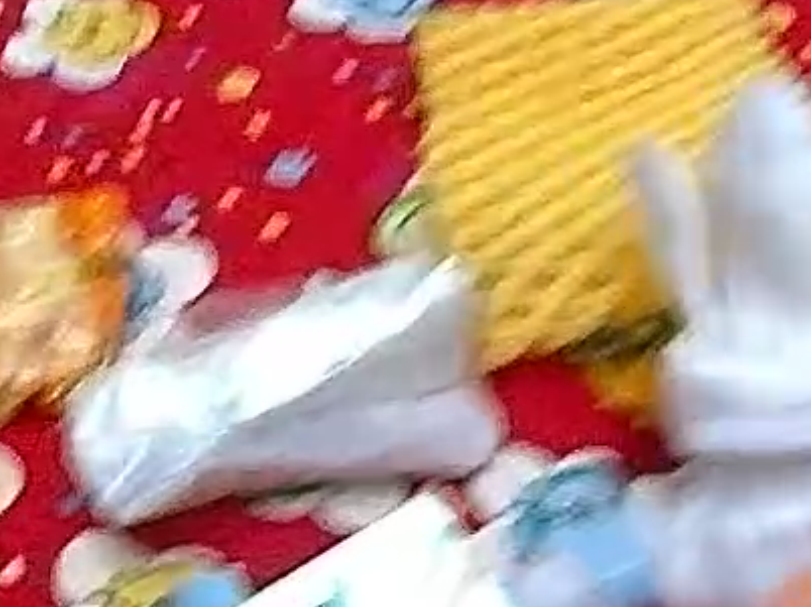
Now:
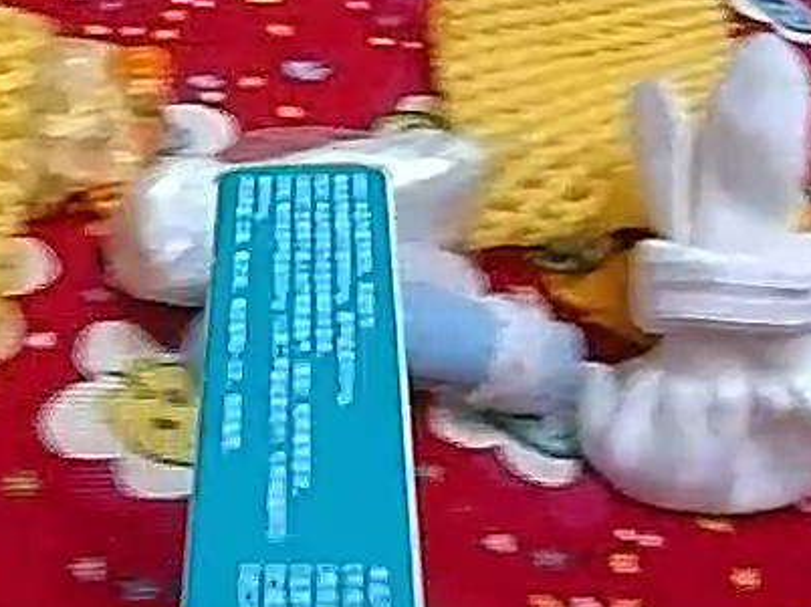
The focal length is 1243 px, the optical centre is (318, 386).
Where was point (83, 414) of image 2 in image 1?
out of view
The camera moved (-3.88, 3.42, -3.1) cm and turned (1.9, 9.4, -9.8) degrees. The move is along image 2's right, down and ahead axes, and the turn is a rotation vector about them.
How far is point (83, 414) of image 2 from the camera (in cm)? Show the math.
Same point in image 1: out of view, so can't triangulate
Depth by eye: about 21.5 cm
